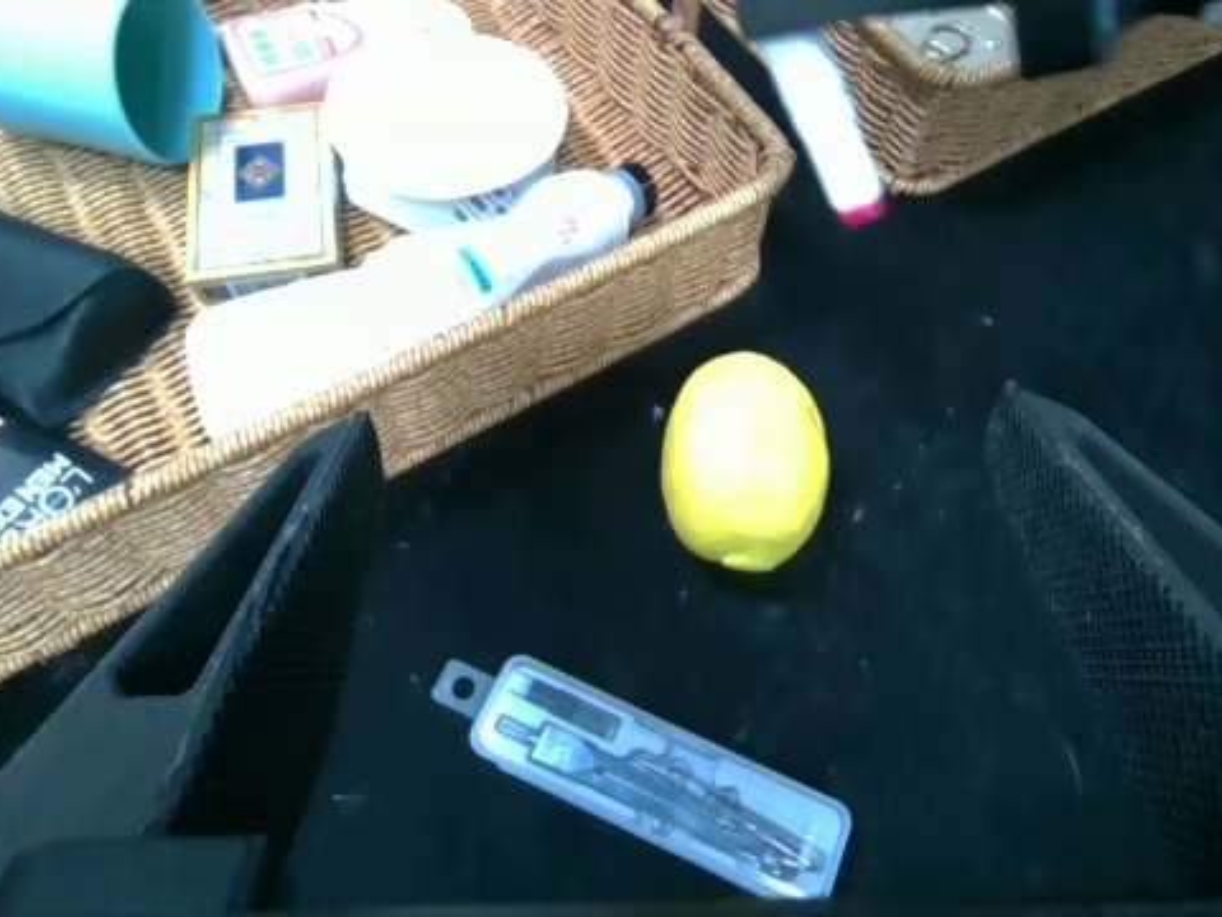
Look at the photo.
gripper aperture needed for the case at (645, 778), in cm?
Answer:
~3.6 cm
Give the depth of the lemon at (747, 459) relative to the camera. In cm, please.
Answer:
~27.8 cm
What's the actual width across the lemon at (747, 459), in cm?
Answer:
~5.8 cm
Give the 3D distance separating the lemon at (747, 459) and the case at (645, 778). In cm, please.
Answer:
~11.1 cm
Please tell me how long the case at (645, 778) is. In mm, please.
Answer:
~146 mm
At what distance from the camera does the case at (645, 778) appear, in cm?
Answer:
~27.0 cm
